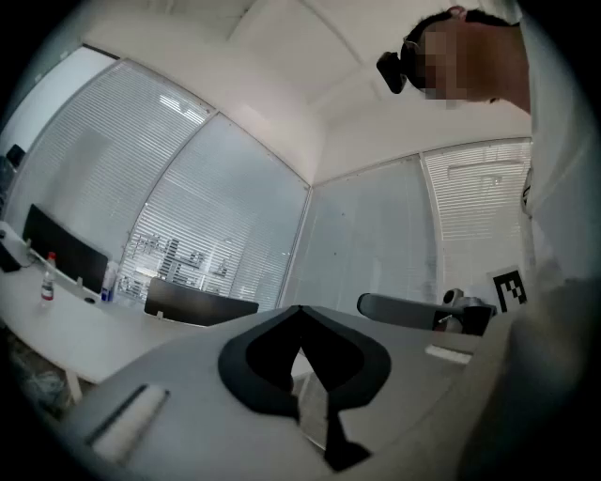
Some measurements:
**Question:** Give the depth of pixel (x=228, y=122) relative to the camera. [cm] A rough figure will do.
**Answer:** Pixel (x=228, y=122) sits about 88 cm away.

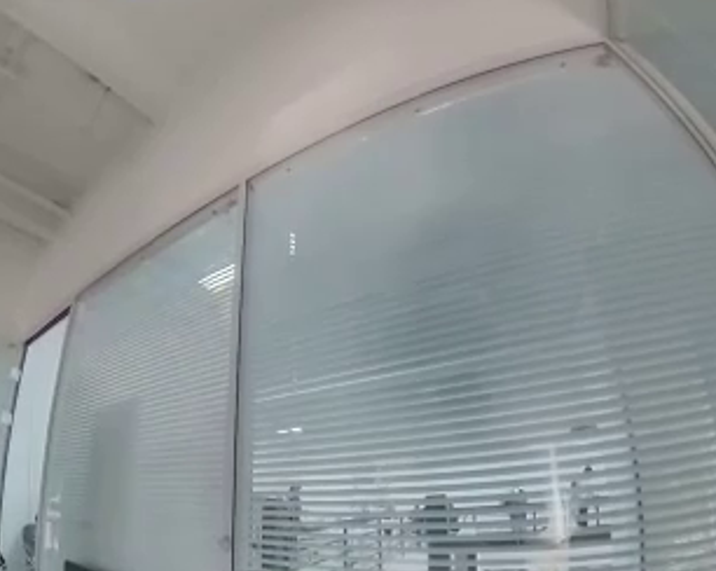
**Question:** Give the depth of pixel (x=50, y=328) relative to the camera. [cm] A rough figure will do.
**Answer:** Pixel (x=50, y=328) sits about 156 cm away.

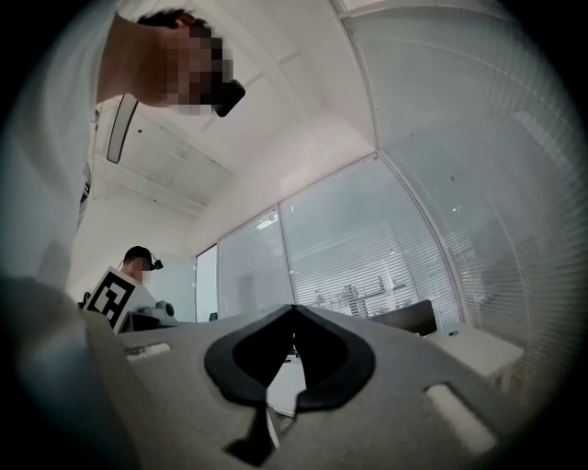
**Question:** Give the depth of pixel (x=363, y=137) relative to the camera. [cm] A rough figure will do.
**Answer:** Pixel (x=363, y=137) sits about 116 cm away.

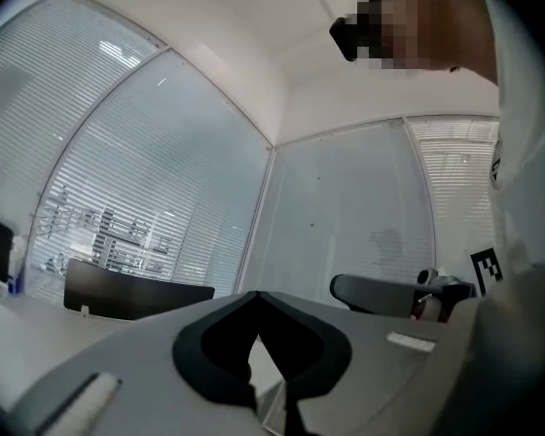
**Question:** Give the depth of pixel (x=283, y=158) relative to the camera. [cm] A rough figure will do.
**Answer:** Pixel (x=283, y=158) sits about 122 cm away.

